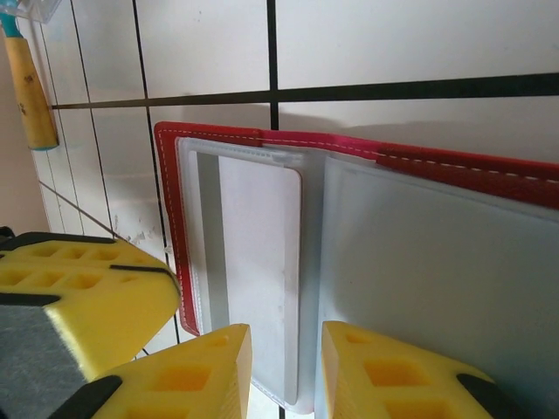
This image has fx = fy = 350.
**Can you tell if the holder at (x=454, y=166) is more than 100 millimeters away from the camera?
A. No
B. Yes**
A

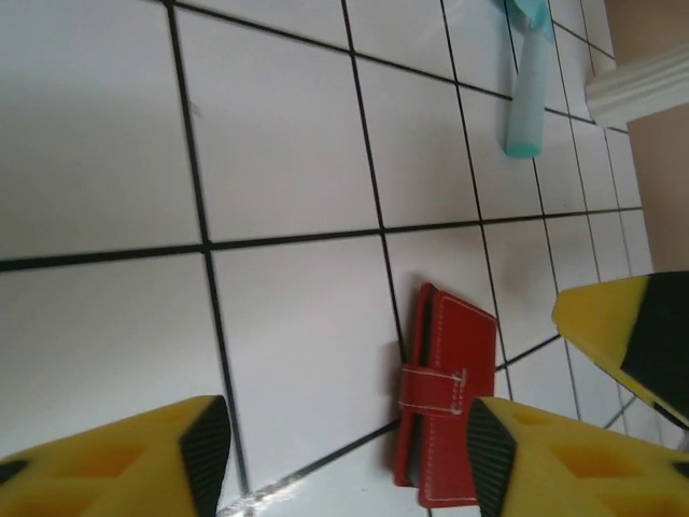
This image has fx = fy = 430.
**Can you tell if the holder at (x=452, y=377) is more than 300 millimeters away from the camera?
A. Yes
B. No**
B

